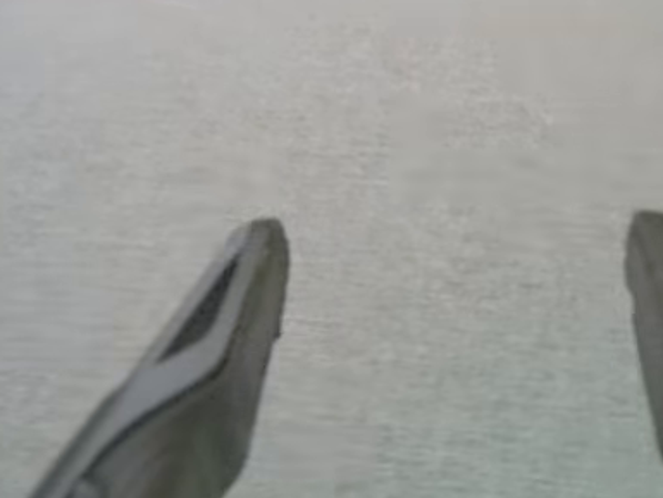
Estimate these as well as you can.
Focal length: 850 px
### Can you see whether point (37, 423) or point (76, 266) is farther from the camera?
Point (76, 266)

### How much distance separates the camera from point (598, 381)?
193 mm

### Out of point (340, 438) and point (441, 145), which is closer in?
Point (340, 438)

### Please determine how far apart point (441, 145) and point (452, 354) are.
86 mm

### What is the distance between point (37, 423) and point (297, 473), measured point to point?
66 mm

